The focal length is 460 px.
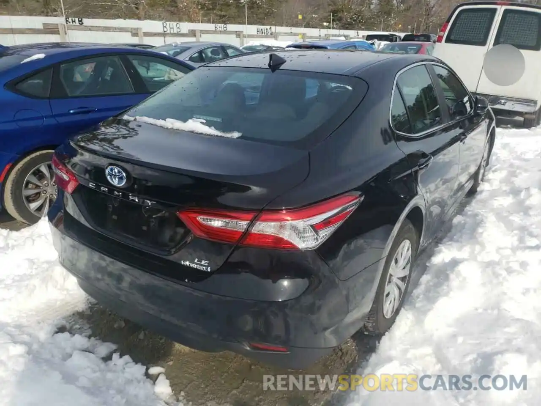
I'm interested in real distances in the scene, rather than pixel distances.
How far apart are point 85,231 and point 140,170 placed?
57cm

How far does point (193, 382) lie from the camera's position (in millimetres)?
2520

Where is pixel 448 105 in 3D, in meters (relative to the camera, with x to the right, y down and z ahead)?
(1.40, -0.77, 3.60)

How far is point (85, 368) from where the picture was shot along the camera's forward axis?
250cm

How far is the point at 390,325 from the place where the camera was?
2846mm

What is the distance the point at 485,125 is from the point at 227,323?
3664 millimetres

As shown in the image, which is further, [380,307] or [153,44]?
[153,44]

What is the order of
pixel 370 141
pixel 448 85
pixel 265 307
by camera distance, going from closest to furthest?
1. pixel 265 307
2. pixel 370 141
3. pixel 448 85

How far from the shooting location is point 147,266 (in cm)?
211

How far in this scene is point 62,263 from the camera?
2582 millimetres

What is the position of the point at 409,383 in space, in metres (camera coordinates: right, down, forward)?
(0.73, 0.94, 2.40)

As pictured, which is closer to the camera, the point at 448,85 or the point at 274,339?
the point at 274,339

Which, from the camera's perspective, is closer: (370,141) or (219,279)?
(219,279)

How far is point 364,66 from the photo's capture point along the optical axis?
284cm

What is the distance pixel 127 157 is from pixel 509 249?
3.03 meters

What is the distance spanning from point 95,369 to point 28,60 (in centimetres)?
305

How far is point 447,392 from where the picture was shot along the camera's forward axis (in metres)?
2.33

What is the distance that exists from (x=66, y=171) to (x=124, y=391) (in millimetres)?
1197

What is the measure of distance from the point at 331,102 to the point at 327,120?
0.75ft

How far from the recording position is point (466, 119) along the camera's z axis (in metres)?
3.86

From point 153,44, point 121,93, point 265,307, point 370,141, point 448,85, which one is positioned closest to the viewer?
point 265,307

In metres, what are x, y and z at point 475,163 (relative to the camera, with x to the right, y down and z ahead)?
(1.96, -0.38, 4.38)

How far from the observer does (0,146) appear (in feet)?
12.3
